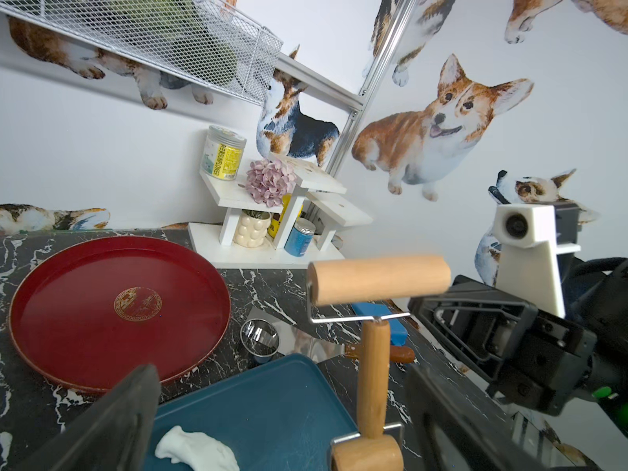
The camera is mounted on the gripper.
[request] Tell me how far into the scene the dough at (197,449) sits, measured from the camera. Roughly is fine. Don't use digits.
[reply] Thirty centimetres
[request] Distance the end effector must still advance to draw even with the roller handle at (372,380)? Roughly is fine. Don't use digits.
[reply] Seven centimetres
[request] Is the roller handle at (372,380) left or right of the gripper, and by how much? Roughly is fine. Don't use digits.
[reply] Seven centimetres right
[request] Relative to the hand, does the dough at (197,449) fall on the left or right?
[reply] Left
